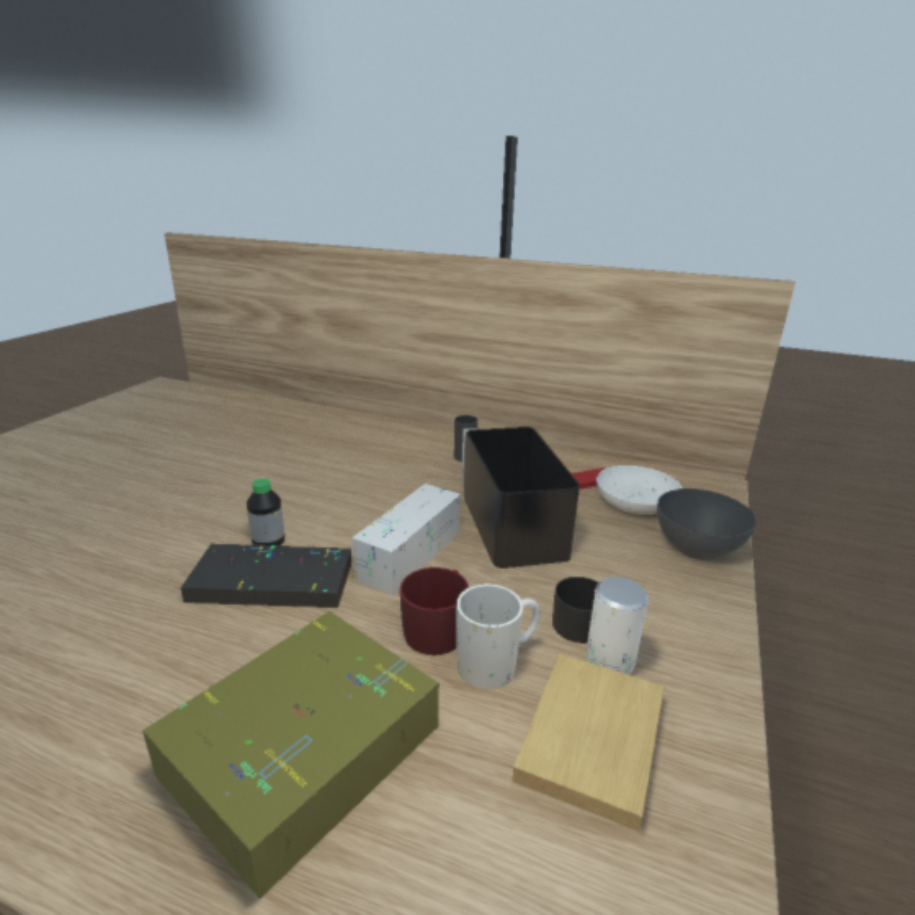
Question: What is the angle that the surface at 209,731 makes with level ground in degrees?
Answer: Approx. 0 degrees.

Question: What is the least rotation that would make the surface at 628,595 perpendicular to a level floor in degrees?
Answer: Approx. 90 degrees.

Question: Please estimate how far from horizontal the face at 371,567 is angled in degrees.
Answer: Approx. 90 degrees.

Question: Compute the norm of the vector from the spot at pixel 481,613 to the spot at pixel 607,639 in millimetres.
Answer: Approx. 168 mm.

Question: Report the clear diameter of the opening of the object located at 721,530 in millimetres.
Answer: Approx. 161 mm.

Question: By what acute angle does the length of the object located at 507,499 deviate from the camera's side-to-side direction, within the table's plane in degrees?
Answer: Approx. 78 degrees.

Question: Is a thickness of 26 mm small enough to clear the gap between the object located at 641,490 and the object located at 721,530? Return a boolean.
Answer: False

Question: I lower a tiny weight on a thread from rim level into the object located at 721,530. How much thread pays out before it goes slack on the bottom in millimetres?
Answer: Approx. 69 mm.

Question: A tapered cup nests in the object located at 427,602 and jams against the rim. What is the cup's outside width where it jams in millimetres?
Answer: Approx. 90 mm.

